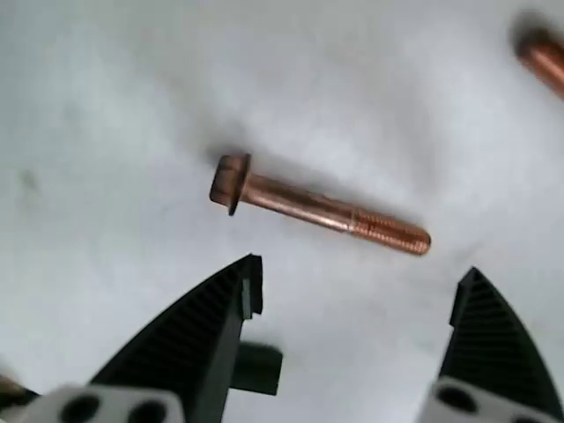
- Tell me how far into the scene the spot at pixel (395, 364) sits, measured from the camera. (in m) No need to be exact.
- approximately 0.18 metres
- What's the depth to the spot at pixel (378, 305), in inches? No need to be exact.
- approximately 6 inches
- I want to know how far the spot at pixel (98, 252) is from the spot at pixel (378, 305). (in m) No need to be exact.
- approximately 0.12 metres
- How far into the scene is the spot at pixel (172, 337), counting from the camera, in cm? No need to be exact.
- approximately 9 centimetres
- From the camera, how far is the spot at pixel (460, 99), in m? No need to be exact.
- approximately 0.12 metres
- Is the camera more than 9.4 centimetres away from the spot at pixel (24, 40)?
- yes
